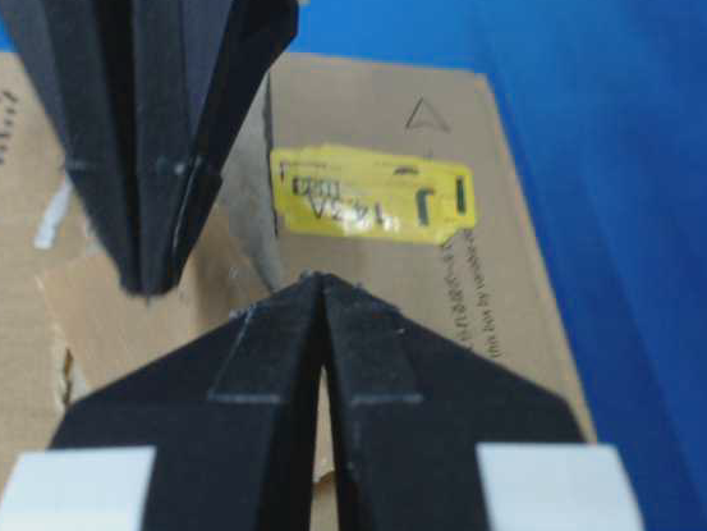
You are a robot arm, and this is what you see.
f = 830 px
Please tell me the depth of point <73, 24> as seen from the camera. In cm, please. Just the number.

12.2

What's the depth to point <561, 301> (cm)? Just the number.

36.3

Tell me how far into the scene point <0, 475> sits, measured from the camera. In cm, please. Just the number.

17.5

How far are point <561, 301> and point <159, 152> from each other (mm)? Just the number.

267

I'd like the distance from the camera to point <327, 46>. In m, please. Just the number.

0.445

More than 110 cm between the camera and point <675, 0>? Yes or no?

no

